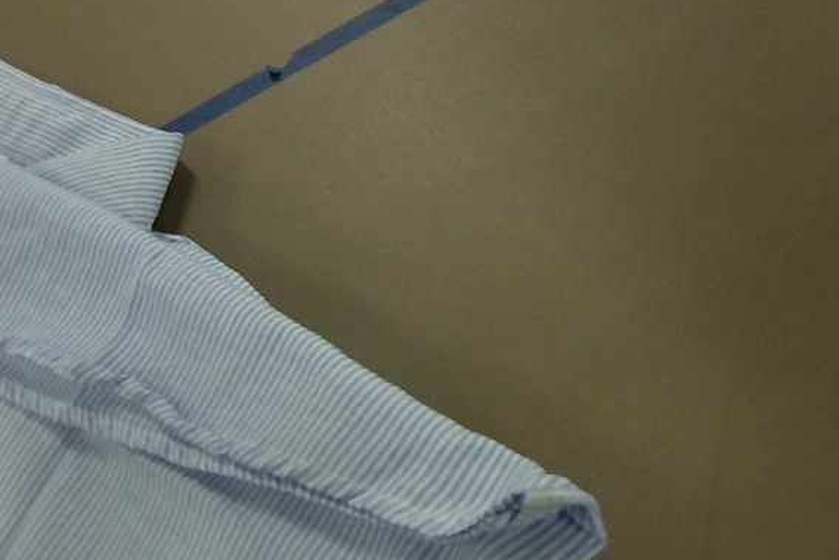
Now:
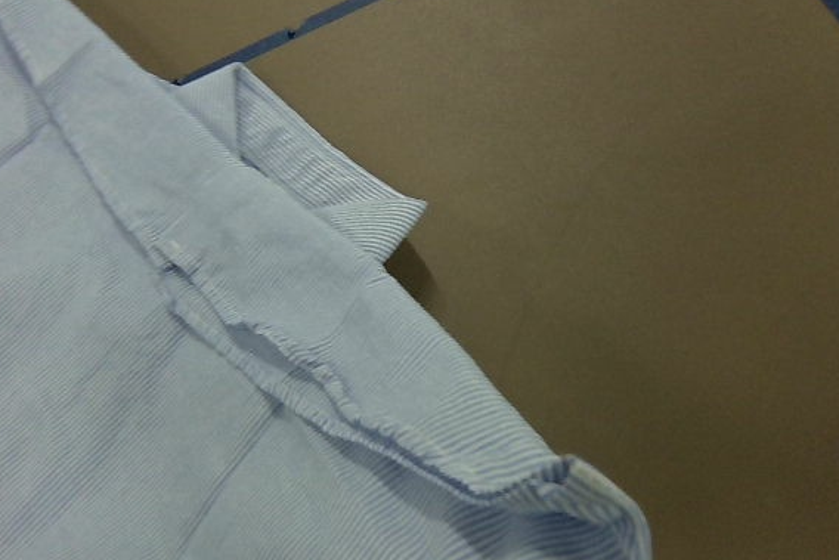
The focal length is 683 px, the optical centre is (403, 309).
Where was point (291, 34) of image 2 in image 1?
[276, 75]
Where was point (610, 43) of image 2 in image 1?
[749, 49]
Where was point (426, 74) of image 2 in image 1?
[486, 116]
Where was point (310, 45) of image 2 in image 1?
[307, 89]
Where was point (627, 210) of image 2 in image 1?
[838, 294]
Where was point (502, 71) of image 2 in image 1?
[599, 102]
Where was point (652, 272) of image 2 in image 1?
out of view
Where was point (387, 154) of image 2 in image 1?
[448, 239]
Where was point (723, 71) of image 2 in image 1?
out of view
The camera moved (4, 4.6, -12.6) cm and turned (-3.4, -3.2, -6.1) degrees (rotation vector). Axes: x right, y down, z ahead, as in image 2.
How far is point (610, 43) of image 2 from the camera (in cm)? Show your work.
Same point in image 1: (749, 49)
Lens distortion: small
Corrected for the turn = (749, 49) rotated by (3.4, 3.2, 6.1) degrees = (837, 35)
Parallax in x = 837 − 610 = 227 px
Pixels from centre = 837 − 403 = 434 px
Depth = (focal length × move right − pixels from centre × move ahead) ÷ parallax = (683 × 4 − 434 × (-12.6)) ÷ 227 = (2732 − (-5468.4)) ÷ 227 = 8200.4 ÷ 227 = 36.1 cm
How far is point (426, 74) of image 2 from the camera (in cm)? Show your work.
Same point in image 1: (486, 116)
Lens distortion: small
Corrected for the turn = (486, 116) rotated by (3.4, 3.2, 6.1) degrees = (550, 82)
Parallax in x = 550 − 426 = 124 px
Pixels from centre = 550 − 403 = 147 px
Depth = (focal length × move right − pixels from centre × move ahead) ÷ parallax = (683 × 4 − 147 × (-12.6)) ÷ 124 = (2732 − (-1852.2)) ÷ 124 = 4584.2 ÷ 124 = 37.0 cm
